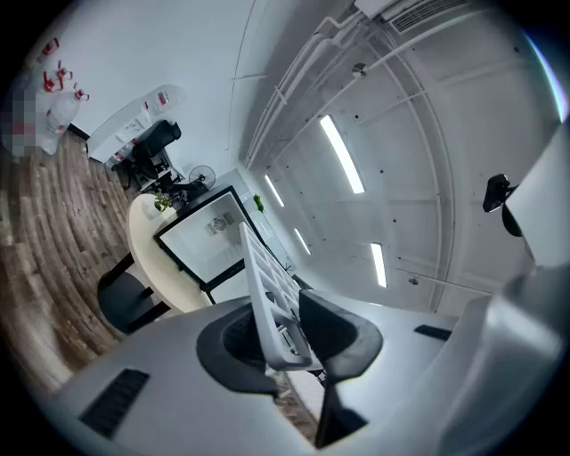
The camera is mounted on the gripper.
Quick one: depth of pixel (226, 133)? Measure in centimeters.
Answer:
265.2 cm
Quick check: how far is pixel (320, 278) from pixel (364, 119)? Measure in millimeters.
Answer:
5034 mm
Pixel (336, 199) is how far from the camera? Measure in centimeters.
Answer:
343.2 cm
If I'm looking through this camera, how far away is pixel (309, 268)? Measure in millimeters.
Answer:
5603 mm
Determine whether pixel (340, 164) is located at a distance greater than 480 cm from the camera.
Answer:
no
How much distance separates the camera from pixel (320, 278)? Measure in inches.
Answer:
196.4 in
